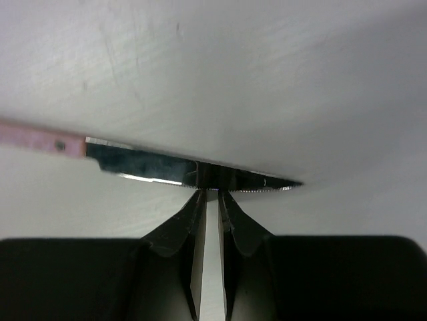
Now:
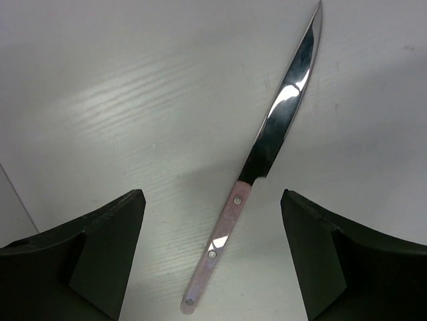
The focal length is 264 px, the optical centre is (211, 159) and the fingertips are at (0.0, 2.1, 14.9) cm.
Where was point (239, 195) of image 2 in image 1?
[65, 145]
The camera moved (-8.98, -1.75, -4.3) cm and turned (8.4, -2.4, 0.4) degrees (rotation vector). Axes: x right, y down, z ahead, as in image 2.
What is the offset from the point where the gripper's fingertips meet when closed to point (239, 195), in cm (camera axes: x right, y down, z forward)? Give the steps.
Same point in image 1: (65, 145)
Lens distortion: small
Corrected for the turn = (65, 145) rotated by (-8.4, 2.4, -0.4) degrees = (79, 185)
Parallax in x = 79 - 239 = -160 px
Pixels from centre = 79 - 211 = -132 px
Depth = (focal length * move right - pixels from centre * move ahead) / parallax = (264 * (-8.98) - (-132) * (-4.3)) / (-160) = (-2370.72 - 567.6) / (-160) = -2938.32 / (-160) = 18.4 cm
Right of the camera = (x - centre x) * depth / focal length = (239 - 211) * 18.4 / 264 = 2.0 cm
Down from the camera = (y - centre y) * depth / focal length = (195 - 159) * 18.4 / 264 = 2.5 cm
From the fingertips = (right, down, depth) - fingertips = (2.0, 2.5, 18.4) - (0.0, 2.1, 14.9) = (2.0, 0.4, 3.5) cm
Between the fingers? no
